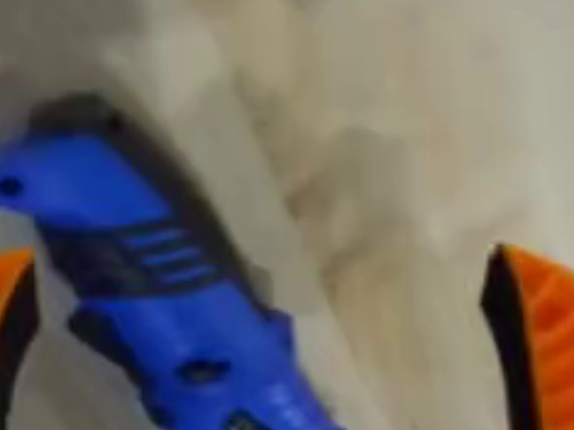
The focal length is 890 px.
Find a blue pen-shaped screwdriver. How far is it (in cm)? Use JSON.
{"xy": [169, 353], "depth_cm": 27.1}
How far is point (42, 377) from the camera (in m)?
0.303
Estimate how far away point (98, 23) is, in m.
0.258
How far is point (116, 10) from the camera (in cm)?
25.9
